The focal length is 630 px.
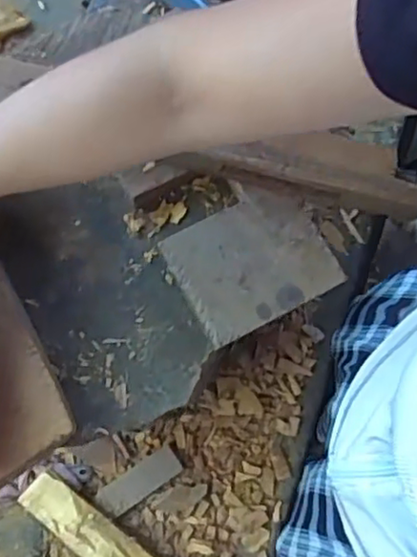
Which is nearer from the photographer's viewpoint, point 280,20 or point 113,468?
point 280,20

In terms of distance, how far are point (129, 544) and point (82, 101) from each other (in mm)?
501

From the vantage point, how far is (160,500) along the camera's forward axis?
69.3 centimetres

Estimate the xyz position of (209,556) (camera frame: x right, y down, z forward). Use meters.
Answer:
(-0.002, 0.297, 0.694)

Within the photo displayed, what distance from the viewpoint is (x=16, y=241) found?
0.561m

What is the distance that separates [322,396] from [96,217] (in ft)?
1.105

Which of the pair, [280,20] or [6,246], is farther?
[6,246]

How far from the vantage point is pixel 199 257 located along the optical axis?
539mm

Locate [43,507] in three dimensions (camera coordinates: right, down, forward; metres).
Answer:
(-0.180, 0.246, 0.676)

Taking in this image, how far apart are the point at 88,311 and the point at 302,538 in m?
0.278

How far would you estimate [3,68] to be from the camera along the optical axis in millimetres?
510

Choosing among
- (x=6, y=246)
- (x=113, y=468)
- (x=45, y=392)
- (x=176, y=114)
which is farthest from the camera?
(x=113, y=468)

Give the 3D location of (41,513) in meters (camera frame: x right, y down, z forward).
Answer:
(-0.182, 0.253, 0.678)

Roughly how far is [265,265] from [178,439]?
270 millimetres

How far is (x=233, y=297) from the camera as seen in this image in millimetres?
534

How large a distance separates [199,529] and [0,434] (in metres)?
0.312

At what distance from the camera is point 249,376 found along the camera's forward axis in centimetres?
73.3

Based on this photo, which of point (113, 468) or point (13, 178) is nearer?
point (13, 178)

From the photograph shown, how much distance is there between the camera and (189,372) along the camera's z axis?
0.557 meters

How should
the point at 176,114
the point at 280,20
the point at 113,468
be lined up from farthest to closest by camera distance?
the point at 113,468, the point at 176,114, the point at 280,20

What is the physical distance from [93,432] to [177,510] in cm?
21.0

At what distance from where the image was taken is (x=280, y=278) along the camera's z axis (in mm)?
543

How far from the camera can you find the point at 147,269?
57.1 centimetres
